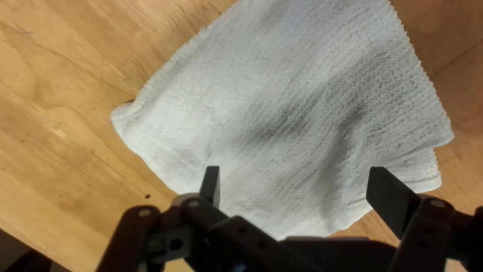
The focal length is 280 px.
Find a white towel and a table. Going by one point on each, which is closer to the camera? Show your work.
White towel: at (279, 113), depth ≈ 20.1 cm
Table: at (57, 143), depth ≈ 23.7 cm
Compare the depths: 20.1 < 23.7
Closer: white towel
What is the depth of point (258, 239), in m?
0.09
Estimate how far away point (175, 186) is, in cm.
23.0
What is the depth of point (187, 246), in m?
0.12
